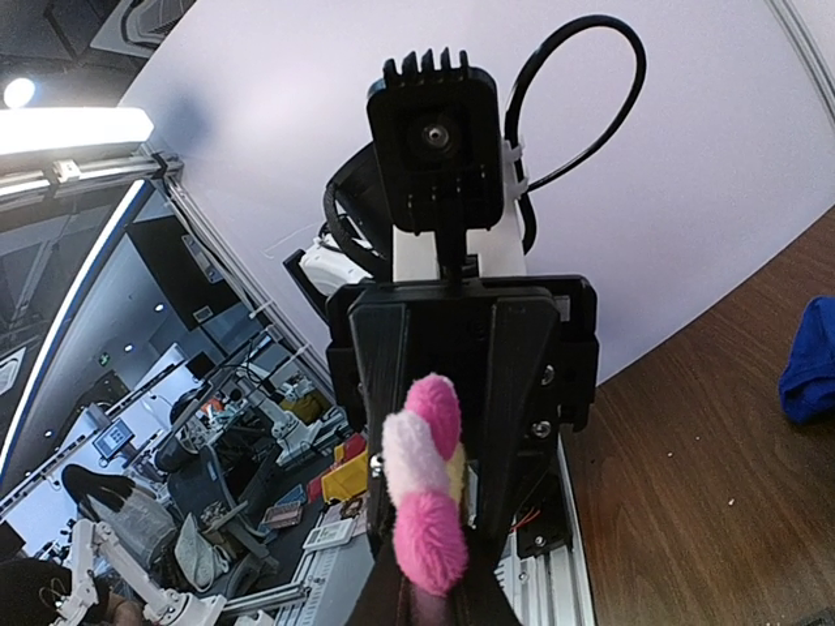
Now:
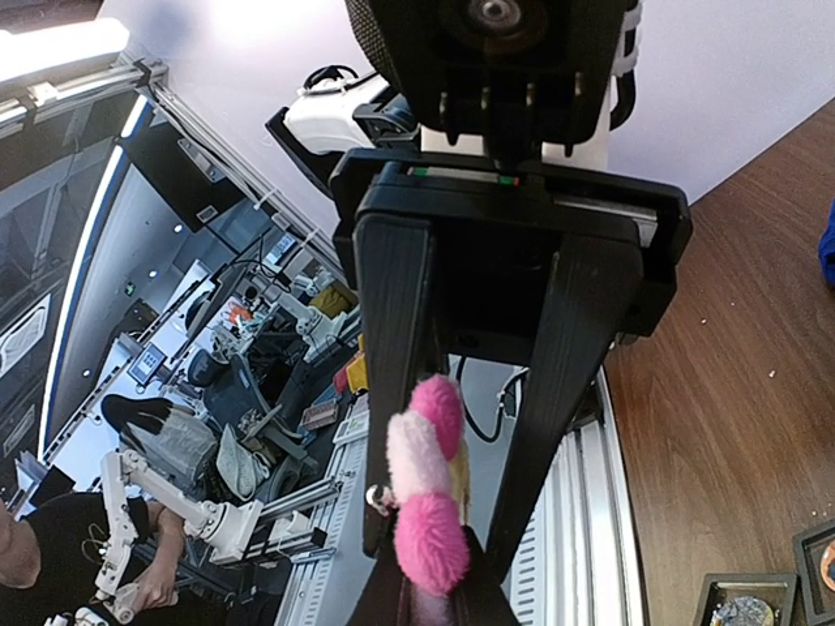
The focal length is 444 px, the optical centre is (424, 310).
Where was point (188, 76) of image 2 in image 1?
[201, 176]
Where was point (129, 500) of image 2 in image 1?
[93, 577]
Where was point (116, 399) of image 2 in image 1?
[78, 470]
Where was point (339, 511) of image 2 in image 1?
[307, 616]
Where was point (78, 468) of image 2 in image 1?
[30, 530]
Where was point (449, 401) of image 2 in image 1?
on the gripper
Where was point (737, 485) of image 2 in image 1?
[696, 603]
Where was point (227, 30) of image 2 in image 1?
[244, 139]
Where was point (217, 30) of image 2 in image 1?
[234, 137]
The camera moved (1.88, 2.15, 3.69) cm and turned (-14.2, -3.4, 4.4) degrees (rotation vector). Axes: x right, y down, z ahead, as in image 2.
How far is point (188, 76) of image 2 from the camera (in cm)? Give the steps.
Match in image 1: (201, 176)
Lens distortion: too large to triangulate
Depth by eye ~ 58.1 cm
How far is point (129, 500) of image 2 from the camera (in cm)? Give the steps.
Match in image 1: (93, 577)
Lens distortion: too large to triangulate
Depth by eye ~ 66.1 cm
